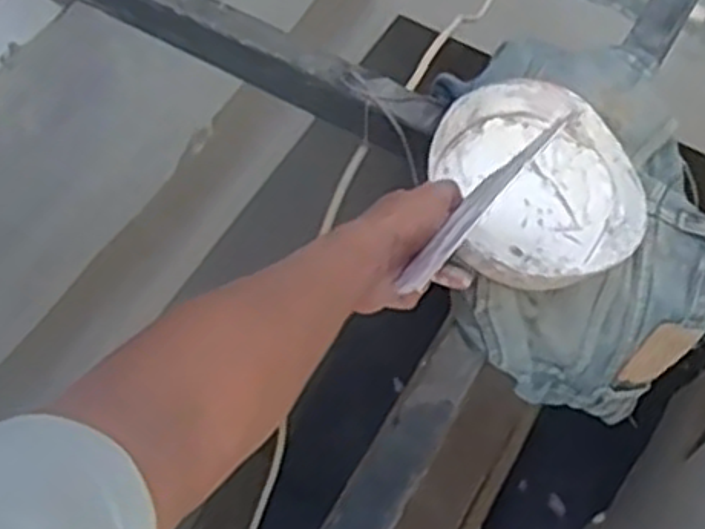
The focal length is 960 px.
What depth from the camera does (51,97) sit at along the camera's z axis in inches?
42.37

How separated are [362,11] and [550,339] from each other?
3.629 feet

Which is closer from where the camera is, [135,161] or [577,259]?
[577,259]

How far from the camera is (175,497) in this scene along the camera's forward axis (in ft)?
1.366

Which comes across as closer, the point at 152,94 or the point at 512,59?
the point at 512,59

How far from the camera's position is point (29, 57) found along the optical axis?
1014 millimetres

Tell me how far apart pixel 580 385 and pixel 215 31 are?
479 mm

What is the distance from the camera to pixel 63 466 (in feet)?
1.107

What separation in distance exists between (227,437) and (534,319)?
390mm

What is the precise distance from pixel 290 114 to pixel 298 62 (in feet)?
2.663

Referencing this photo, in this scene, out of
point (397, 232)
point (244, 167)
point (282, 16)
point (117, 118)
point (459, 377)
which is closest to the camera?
point (397, 232)

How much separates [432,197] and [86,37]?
22.58 inches

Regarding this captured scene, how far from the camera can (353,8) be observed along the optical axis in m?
1.722

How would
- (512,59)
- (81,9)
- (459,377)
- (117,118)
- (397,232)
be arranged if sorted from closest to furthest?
(397,232)
(459,377)
(512,59)
(81,9)
(117,118)

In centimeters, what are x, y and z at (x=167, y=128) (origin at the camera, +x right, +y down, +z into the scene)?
(-25.6, -18.9, 133.5)

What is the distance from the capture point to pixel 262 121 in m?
1.678

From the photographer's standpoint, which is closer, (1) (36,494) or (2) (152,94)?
(1) (36,494)

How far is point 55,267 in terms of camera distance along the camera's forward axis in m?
1.282

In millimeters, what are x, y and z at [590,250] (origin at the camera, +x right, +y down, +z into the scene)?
(198, -11, 791)

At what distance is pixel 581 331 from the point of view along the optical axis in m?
0.808

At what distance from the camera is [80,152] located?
1.187 meters

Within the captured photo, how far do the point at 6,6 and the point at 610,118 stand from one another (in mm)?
628

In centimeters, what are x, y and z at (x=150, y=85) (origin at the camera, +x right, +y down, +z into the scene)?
(-26.3, -23.4, 125.7)
